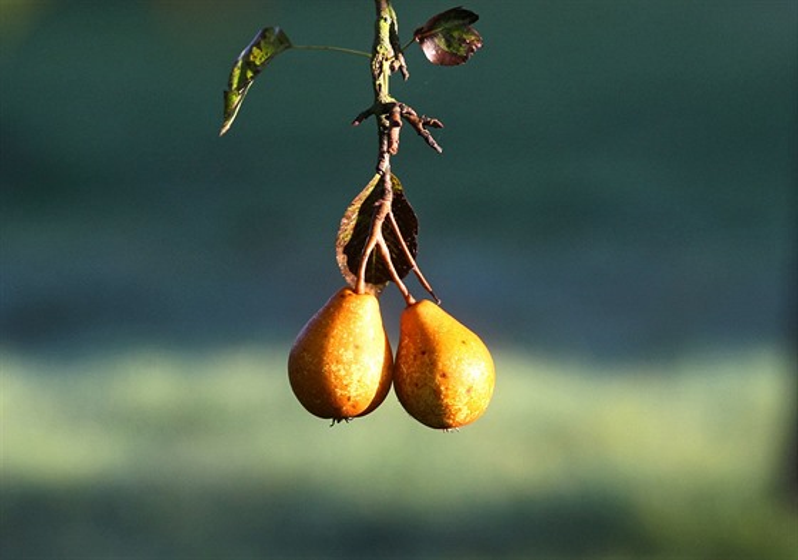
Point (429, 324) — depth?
0.887 meters

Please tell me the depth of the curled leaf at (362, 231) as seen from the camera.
0.904 meters

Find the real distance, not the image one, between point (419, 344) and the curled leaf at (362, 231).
0.072 meters

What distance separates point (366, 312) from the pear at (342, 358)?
0.034 meters

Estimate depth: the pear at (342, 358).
0.859 meters

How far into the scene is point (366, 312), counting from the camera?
0.881 meters

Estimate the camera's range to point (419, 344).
0.883 meters

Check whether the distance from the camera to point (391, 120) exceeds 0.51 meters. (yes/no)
Yes

